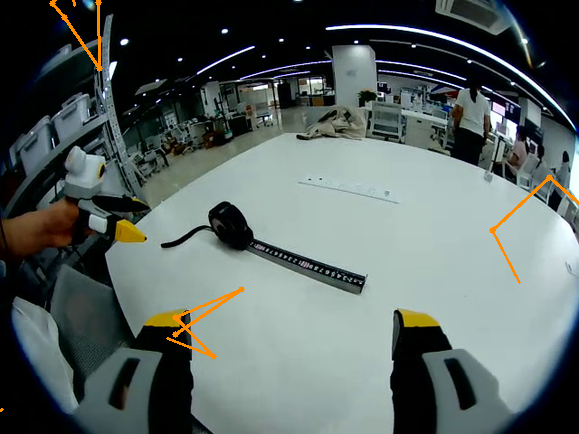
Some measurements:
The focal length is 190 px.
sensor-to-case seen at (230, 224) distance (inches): 13
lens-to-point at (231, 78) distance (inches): 189
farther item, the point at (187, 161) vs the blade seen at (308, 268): point at (187, 161)
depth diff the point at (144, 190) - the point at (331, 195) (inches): 97
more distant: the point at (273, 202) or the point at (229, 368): point at (273, 202)
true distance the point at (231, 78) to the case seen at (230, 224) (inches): 270
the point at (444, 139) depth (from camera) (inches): 84
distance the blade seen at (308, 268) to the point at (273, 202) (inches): 9
